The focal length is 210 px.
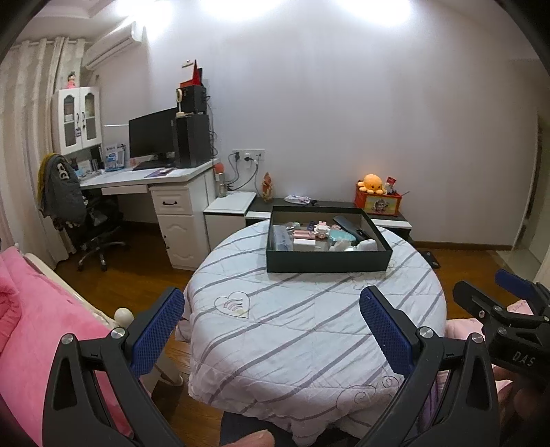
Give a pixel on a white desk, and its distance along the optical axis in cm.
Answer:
[165, 182], 119.8 cm

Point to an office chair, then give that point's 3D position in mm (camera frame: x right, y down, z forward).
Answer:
(88, 219), at (-1503, -61, 1278)

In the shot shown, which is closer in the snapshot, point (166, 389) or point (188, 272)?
point (166, 389)

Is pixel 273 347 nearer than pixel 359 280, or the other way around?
pixel 273 347

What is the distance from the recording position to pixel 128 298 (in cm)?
119.2

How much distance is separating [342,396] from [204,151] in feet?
5.19

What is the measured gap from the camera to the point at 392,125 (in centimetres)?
130.0

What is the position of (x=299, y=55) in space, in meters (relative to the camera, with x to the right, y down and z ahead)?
(0.215, -1.264, 1.170)

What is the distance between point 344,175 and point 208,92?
1.27 metres

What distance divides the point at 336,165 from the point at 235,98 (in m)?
0.93

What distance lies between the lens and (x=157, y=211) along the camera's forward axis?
1.29m

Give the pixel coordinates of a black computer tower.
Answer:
(191,140)

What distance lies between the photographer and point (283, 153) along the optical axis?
154.8 cm

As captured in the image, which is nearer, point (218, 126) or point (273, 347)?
point (273, 347)

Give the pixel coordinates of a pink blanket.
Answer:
(41, 329)

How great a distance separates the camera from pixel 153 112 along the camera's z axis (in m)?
1.49

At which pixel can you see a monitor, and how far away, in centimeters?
(151, 134), 143.0 centimeters

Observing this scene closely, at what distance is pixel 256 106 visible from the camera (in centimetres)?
140.1

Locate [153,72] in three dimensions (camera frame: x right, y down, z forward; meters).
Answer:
(-1.047, -1.392, 1.302)

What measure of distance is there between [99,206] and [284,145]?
1.65 m

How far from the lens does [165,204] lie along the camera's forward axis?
4.125 ft

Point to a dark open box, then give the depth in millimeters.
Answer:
[327,258], 417 millimeters

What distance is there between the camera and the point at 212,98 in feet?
4.58
